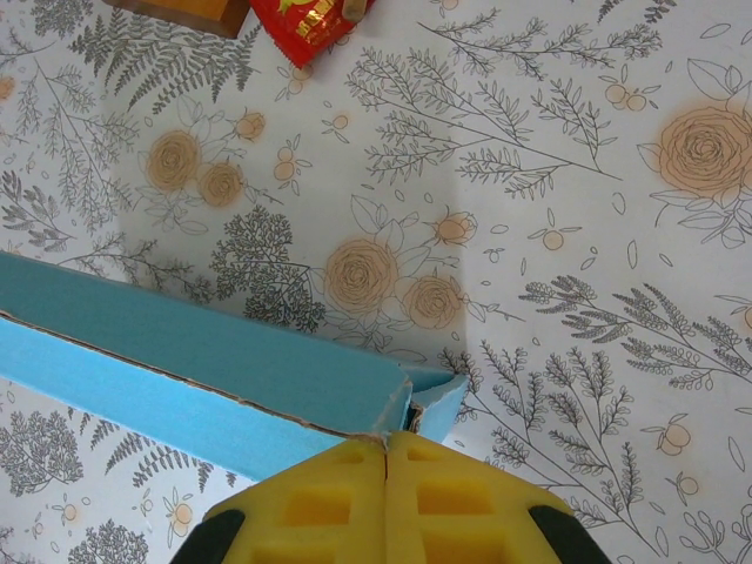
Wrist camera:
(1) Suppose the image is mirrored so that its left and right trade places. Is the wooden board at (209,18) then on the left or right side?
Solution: right
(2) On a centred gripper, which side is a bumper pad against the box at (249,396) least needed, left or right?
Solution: right
